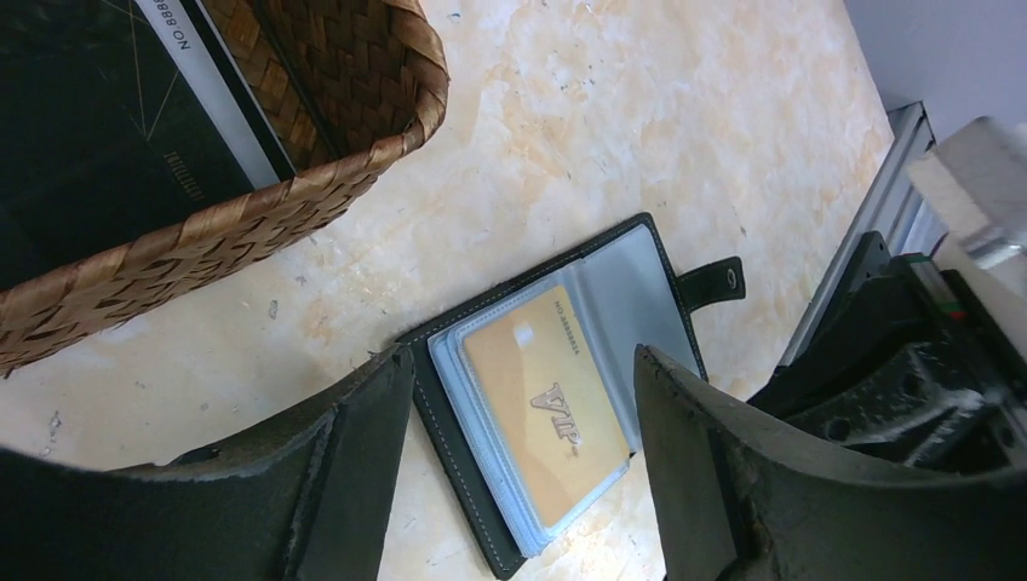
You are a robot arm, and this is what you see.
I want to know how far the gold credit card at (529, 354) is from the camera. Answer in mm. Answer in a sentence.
Relative to the camera, the gold credit card at (529, 354) sits at a depth of 211 mm.
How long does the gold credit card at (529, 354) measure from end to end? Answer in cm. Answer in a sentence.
The physical length of the gold credit card at (529, 354) comes to roughly 8.5 cm.
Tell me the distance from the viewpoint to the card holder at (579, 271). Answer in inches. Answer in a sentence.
In this image, the depth of the card holder at (579, 271) is roughly 9.2 in.
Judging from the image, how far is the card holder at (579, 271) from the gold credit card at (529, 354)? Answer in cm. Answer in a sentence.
The vector from the card holder at (579, 271) to the gold credit card at (529, 354) has a length of 4.7 cm.
